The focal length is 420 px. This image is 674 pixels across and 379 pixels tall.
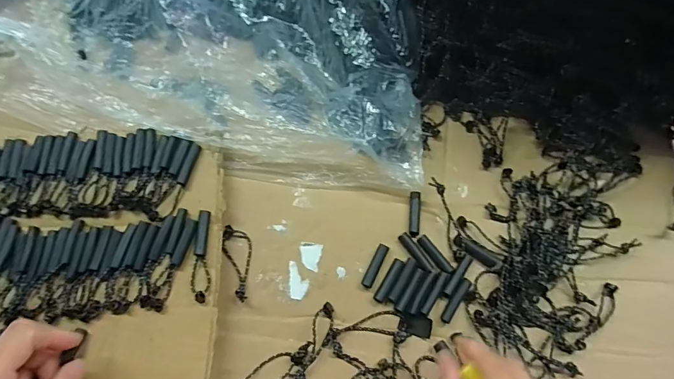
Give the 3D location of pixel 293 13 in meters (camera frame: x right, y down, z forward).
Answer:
(-0.044, -0.176, 0.421)

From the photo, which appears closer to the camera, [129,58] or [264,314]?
[264,314]

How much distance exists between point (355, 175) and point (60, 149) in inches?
10.30

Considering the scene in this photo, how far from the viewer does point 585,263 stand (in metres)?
0.336

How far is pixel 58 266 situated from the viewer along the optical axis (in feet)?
1.095

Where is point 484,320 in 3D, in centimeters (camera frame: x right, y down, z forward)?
(11.5, 10.2, 31.9)

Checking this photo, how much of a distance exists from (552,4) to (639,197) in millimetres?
184

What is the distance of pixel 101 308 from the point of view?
1.058ft

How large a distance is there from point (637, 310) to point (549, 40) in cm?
23.7

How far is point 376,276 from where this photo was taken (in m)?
0.335

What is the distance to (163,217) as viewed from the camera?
1.137 feet

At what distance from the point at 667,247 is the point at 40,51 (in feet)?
1.865

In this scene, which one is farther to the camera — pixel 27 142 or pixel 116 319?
pixel 27 142

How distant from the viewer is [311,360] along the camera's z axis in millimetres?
313

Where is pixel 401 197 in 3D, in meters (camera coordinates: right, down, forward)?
(0.056, 0.007, 0.360)

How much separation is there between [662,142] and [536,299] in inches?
7.99

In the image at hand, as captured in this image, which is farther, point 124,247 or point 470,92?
point 470,92

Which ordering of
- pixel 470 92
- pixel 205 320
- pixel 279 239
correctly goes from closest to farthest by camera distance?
pixel 205 320
pixel 279 239
pixel 470 92

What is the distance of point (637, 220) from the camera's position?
0.349 m

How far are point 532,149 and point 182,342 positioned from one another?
335 mm

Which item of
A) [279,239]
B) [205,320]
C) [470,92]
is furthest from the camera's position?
[470,92]

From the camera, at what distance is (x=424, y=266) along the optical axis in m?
0.333

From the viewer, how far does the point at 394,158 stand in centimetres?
35.1
